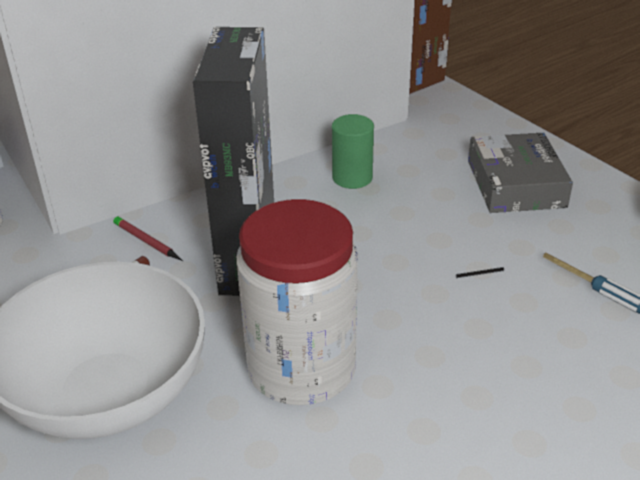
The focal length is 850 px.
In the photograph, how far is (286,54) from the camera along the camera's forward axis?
0.751m

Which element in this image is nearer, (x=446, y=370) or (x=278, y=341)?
(x=278, y=341)

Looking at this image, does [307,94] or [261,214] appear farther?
[307,94]

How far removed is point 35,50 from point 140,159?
13.5cm

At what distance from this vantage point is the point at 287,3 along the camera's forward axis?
0.723 metres

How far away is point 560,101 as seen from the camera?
250.2cm

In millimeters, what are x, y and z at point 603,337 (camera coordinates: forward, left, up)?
(622, -208, -71)

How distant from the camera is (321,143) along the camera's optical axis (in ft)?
2.717

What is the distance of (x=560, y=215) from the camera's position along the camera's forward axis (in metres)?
0.740

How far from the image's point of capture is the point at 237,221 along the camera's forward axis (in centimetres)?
61.7

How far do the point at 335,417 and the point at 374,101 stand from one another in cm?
37.2

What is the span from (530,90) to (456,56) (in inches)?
11.93

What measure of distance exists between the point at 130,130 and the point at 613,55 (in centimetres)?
235.7

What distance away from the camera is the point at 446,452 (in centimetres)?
54.3

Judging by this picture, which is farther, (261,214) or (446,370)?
(446,370)

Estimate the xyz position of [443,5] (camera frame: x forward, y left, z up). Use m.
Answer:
(0.876, -0.127, 0.242)

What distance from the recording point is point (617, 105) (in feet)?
8.133
